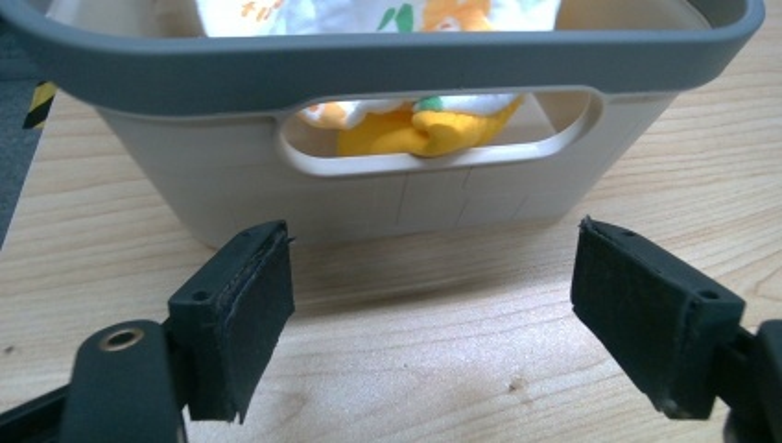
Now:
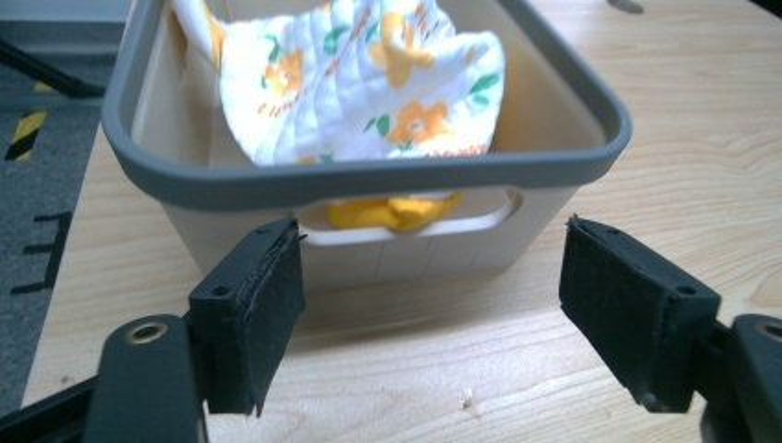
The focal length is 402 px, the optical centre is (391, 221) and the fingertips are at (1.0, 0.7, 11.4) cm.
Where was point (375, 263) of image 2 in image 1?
[395, 204]
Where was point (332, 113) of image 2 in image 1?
out of view
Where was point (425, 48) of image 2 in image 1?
out of view
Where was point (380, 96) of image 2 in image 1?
out of view
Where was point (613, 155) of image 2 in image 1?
[741, 40]
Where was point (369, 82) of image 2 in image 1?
out of view
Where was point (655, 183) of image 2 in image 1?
[739, 121]
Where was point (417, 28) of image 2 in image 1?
out of view
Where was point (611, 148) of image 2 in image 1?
[739, 29]
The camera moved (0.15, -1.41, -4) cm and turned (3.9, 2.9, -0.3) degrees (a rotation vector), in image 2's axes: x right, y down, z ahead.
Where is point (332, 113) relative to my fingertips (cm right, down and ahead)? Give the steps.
Same point in image 1: out of view, so can't triangulate
Depth ~ 15.5 cm
Right of the camera = (x - centre x) * depth / focal length = (332 - 391) * 15.5 / 402 = -2.3 cm
Down from the camera = (y - centre y) * depth / focal length = (113 - 221) * 15.5 / 402 = -4.2 cm
From the fingertips = (right, down, depth) - fingertips = (-2.3, -4.2, 15.5) - (1.0, 0.7, 11.4) = (-3.3, -4.9, 4.1) cm
Would the fingertips close on that exact spot? no
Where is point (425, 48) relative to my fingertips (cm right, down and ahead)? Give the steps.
Same point in image 1: out of view, so can't triangulate
Depth ~ 15.5 cm
Right of the camera = (x - centre x) * depth / focal length = (425 - 391) * 15.5 / 402 = 1.3 cm
Down from the camera = (y - centre y) * depth / focal length = (48 - 221) * 15.5 / 402 = -6.7 cm
From the fingertips = (right, down, depth) - fingertips = (1.3, -6.7, 15.5) - (1.0, 0.7, 11.4) = (0.3, -7.4, 4.1) cm
Would the fingertips close on that exact spot? no
